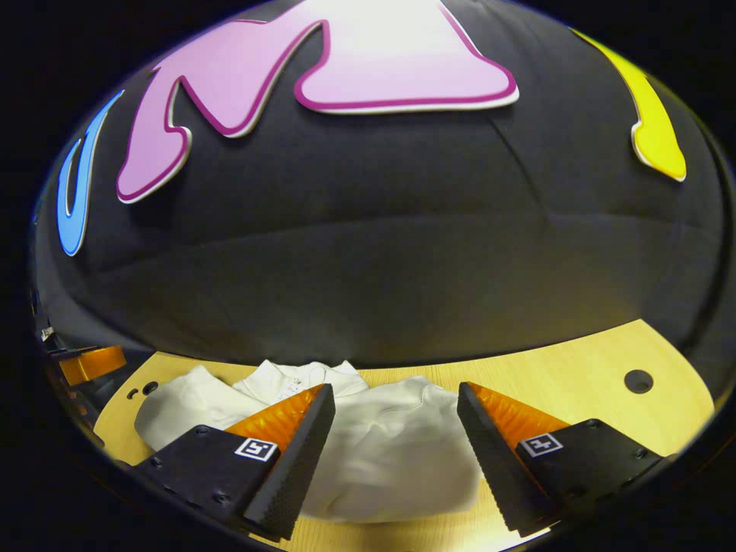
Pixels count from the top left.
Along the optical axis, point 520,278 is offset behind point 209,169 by 0.061 m.
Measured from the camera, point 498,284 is 0.215 m away.
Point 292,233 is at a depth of 0.189 m.
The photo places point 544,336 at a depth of 0.269 m.
